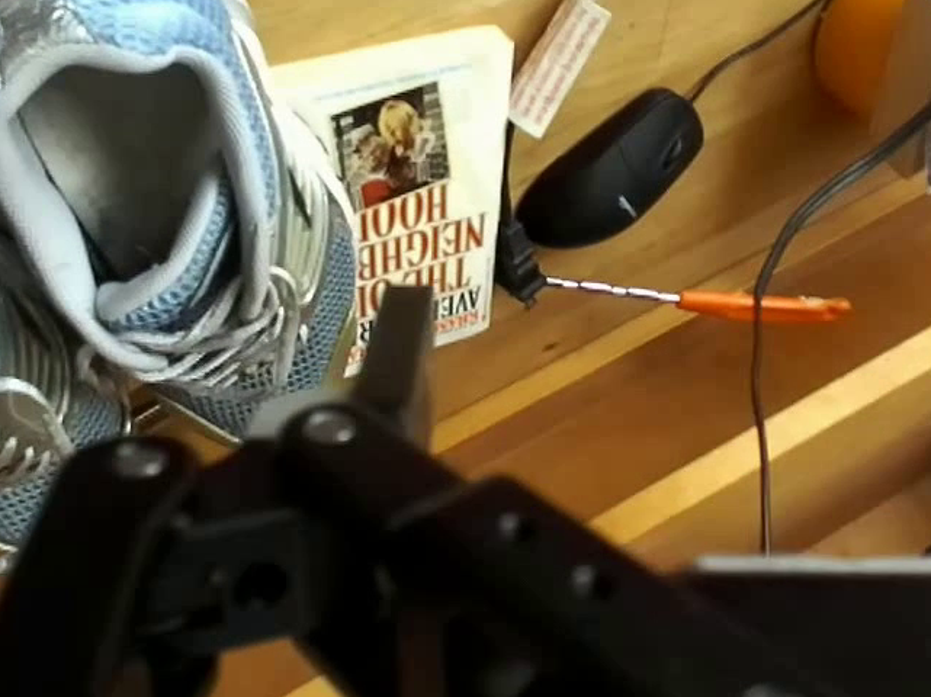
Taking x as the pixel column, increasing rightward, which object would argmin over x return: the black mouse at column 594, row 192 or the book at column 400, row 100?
the book
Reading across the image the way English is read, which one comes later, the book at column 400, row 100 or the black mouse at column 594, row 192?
the black mouse
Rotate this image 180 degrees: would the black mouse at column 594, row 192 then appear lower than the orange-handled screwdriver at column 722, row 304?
yes
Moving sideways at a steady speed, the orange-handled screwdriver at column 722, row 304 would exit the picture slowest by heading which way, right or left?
left
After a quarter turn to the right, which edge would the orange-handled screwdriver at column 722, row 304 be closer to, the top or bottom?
bottom
